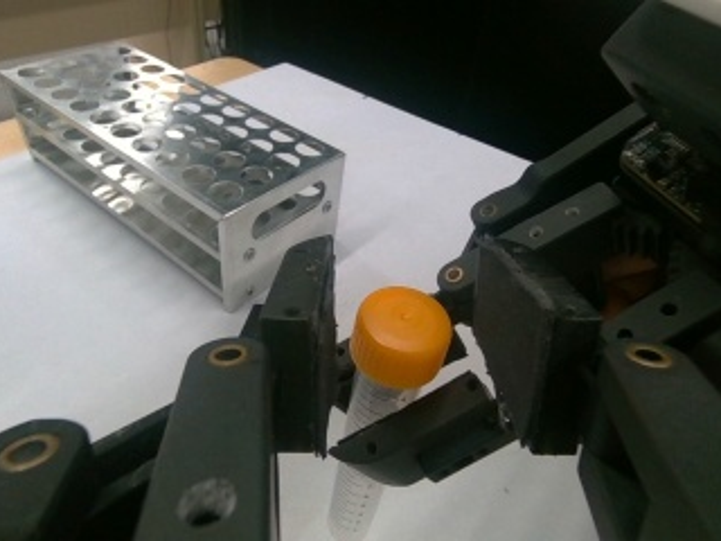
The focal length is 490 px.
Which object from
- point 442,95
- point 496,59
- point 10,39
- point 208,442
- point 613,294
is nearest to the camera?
point 208,442

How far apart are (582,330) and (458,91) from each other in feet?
3.739

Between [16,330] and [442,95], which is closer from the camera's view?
[16,330]

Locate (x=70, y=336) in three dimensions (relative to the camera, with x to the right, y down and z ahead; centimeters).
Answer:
(-16.4, 3.8, 27.3)

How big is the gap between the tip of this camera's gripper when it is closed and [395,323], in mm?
11

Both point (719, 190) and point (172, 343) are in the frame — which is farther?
point (172, 343)

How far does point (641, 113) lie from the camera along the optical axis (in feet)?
0.437

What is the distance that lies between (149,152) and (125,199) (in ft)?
0.212

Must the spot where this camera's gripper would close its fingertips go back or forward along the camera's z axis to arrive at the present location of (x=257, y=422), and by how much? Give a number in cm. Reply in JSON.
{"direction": "back", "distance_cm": 5.1}

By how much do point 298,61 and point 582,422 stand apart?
1.456m

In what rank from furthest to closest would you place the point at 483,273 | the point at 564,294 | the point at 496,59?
1. the point at 496,59
2. the point at 483,273
3. the point at 564,294

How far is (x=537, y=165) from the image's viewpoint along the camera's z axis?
14.2 centimetres

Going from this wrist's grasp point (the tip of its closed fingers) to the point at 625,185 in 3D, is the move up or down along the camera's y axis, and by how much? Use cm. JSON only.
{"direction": "up", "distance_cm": 2.4}

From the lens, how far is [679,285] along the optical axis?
99 mm

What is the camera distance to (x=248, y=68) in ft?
2.077

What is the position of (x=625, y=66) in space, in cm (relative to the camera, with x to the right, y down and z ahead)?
(6.1, -4.7, 11.3)

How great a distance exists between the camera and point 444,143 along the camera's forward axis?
19.57 inches

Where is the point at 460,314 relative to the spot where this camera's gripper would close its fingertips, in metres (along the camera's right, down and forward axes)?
(0.020, 0.011, 0.030)

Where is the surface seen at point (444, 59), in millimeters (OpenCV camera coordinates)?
(190, -475, 1101)

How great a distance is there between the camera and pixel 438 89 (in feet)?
3.758

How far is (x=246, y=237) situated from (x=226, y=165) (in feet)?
0.165

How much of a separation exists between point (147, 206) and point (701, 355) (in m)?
0.294

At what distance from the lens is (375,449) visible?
11.5cm

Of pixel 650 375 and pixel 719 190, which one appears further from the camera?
pixel 719 190

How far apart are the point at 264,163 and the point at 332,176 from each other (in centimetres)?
4.6

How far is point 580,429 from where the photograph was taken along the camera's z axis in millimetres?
80

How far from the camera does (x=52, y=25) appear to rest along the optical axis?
137.7 centimetres
